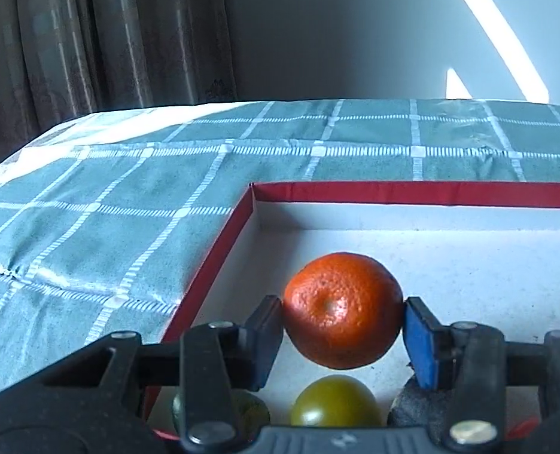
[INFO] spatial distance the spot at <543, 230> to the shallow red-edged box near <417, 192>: 0.09 m
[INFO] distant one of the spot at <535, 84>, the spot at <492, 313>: the spot at <535, 84>
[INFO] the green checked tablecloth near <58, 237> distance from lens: 0.33 m
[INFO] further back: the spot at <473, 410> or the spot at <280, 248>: the spot at <280, 248>
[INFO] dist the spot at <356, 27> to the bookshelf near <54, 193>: no bookshelf in view
